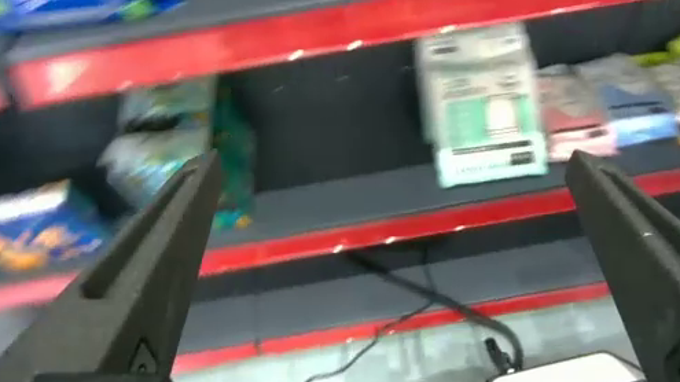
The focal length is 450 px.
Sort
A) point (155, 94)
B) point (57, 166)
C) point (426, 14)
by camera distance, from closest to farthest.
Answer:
point (426, 14) → point (155, 94) → point (57, 166)

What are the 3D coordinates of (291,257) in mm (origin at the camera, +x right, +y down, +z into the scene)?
(-73, 104, 714)

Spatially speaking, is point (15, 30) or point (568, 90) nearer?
point (15, 30)

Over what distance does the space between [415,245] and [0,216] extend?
2.477 ft

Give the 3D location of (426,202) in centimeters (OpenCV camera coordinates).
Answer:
(13.9, 1.8, 71.1)

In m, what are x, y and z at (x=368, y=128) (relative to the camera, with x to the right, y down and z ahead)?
(0.054, -0.113, 0.814)

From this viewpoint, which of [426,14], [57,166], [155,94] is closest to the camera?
[426,14]

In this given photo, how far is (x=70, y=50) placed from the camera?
1.330 ft

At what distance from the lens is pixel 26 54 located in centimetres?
40.8

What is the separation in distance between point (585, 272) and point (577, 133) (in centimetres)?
40.9

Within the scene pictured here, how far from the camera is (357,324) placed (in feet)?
3.103

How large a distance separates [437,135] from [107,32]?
0.470m

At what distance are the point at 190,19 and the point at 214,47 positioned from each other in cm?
3.1

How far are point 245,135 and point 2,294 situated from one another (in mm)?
437

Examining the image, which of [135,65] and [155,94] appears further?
[155,94]

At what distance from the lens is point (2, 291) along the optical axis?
2.321 ft

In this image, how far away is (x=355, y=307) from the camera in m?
0.971

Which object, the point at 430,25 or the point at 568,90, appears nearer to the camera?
the point at 430,25

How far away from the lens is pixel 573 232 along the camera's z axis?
1.026 meters

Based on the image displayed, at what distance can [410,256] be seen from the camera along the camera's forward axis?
1.020 meters

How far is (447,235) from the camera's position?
104.0cm

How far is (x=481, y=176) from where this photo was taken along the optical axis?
705 millimetres

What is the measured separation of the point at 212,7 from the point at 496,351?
863mm
